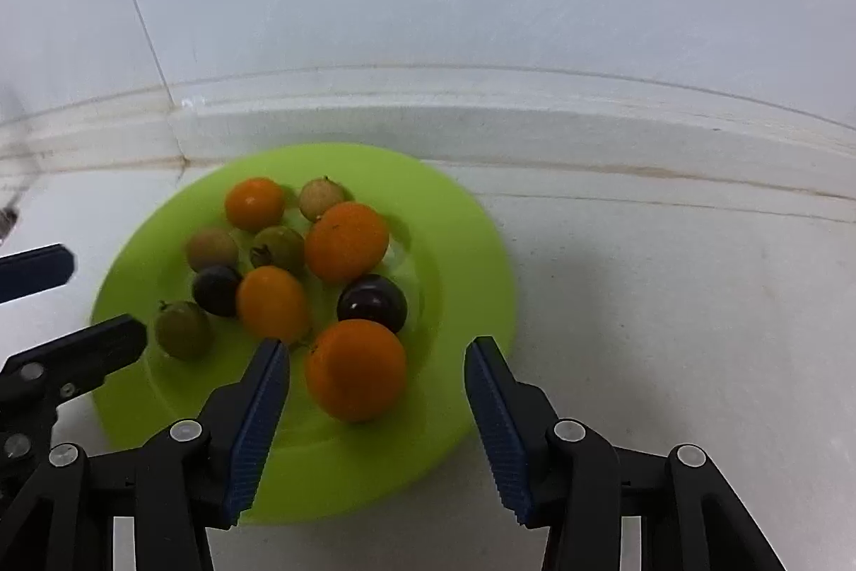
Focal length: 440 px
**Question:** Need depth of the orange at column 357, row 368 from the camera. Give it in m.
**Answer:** Roughly 0.146 meters

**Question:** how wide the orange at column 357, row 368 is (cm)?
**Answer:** Roughly 3.7 centimeters

